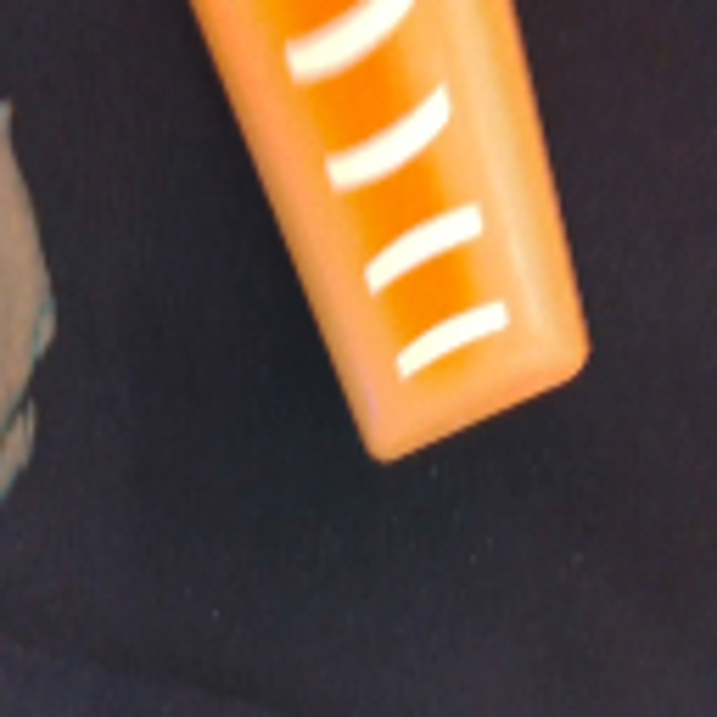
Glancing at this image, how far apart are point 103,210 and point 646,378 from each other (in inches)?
4.54

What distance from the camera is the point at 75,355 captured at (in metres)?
0.14

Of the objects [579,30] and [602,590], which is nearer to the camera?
[579,30]

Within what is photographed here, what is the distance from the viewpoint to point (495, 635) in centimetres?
18.0

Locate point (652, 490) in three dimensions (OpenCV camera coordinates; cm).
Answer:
(7.0, 2.2, 16.3)

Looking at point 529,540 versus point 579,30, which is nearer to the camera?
point 579,30

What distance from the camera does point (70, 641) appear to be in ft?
0.57

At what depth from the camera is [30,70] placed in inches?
4.66

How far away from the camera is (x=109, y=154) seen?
4.91 inches

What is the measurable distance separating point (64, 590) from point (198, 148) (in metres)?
0.09

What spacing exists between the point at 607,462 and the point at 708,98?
63 mm

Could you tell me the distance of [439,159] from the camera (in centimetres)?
10.1

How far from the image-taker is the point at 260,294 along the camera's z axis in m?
0.14

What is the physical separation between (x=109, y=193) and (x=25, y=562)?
75 millimetres

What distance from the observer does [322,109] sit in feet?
0.33

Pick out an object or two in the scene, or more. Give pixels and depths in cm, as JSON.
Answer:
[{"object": "yellow-orange scored bread loaf", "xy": [394, 198], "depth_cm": 10.4}]

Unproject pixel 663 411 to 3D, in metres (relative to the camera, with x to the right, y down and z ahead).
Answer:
(0.068, 0.008, 0.154)
